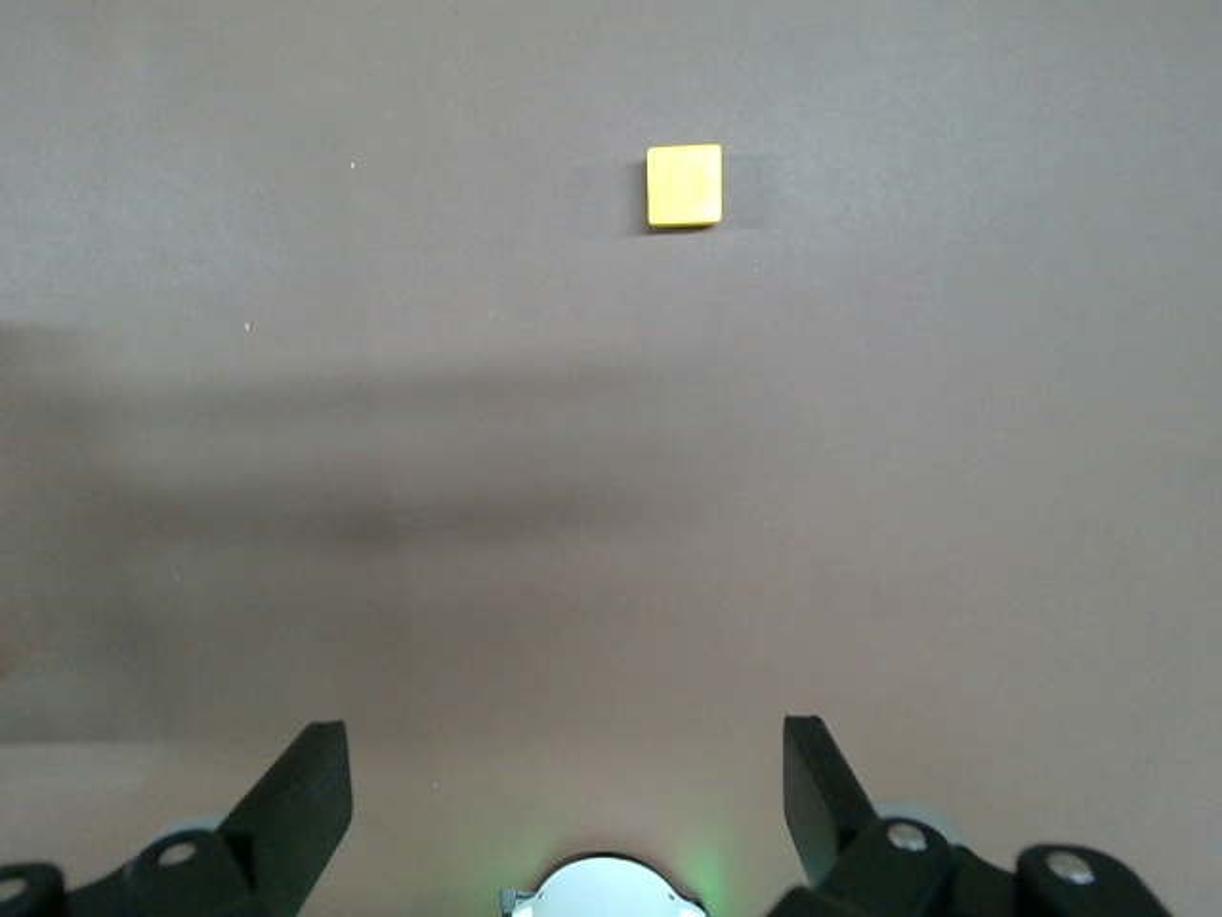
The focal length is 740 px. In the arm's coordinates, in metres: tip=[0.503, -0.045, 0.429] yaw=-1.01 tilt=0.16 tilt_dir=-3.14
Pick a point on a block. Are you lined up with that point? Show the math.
Block: at (680, 172)
Going straight down, the gripper lands at: (643, 398)
Gap right in the picture ≈ 0.026 m
Gap up in the picture ≈ 0.162 m
Picture right, in the arm's axes = (cos(yaw), sin(yaw)) = (cos(-1.01), sin(-1.01)) = (0.532, -0.847)
Picture up, in the arm's axes = (-sin(yaw), cos(yaw)) = (0.847, 0.532)
Move = gap right · picture right + gap up · picture up = 0.026 · (0.532, -0.847) + 0.162 · (0.847, 0.532) = (0.151, 0.064) m
New position = tip + move = (0.503, -0.045) + (0.151, 0.064) = (0.654, 0.019) m
Distance to move = √(0.151² + 0.064²) = 0.164 m
Lined up (within 0.02 m)? 0.164 ≥ 0.02, so no
